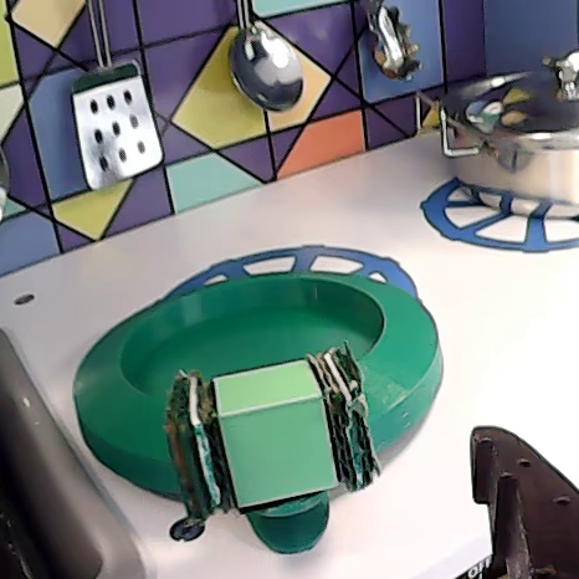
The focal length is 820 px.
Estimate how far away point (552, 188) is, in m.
0.34
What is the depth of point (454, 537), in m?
0.19
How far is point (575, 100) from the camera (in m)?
0.35
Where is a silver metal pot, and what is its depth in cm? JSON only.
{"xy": [557, 131], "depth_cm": 33.3}
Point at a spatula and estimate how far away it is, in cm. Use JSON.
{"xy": [114, 117], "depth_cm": 36.1}
